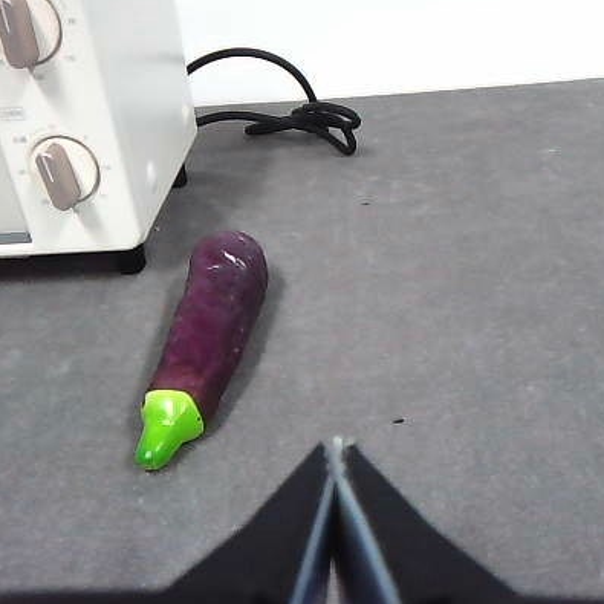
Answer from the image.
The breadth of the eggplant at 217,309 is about 3.4 cm.
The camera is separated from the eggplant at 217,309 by 33.8 cm.
